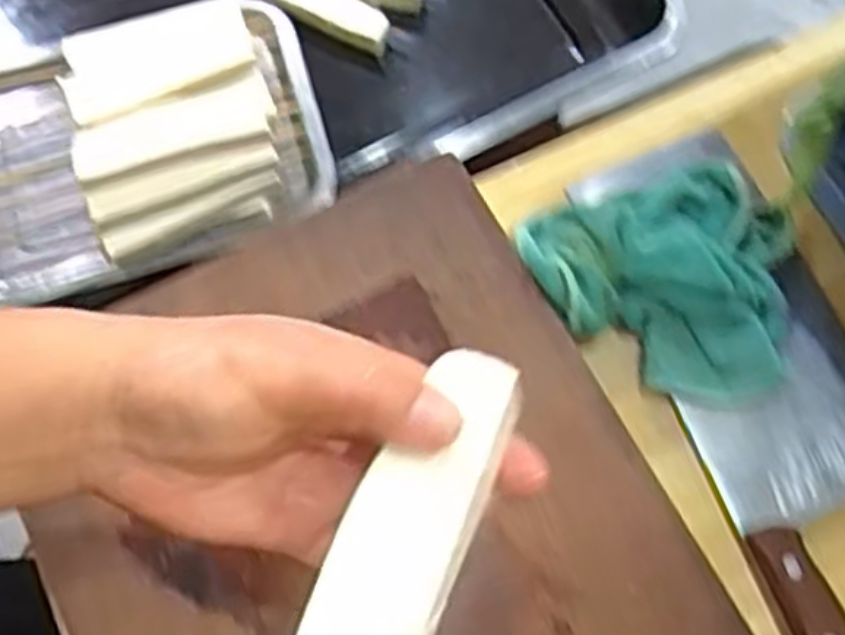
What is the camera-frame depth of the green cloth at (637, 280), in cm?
57.8
